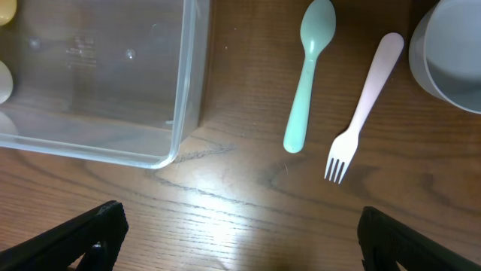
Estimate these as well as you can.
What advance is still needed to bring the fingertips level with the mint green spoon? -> The mint green spoon is 19.0 centimeters ahead.
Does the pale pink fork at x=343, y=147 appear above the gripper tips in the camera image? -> Yes.
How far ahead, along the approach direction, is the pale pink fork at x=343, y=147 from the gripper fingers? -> Close to 16.0 centimeters.
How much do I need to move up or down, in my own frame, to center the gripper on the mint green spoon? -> A correction of 6.8 centimeters up.
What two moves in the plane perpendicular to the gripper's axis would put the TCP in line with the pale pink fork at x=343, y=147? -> Move 11.1 centimeters right and 5.0 centimeters down.
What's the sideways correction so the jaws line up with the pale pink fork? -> I'd say 11.1 centimeters right.
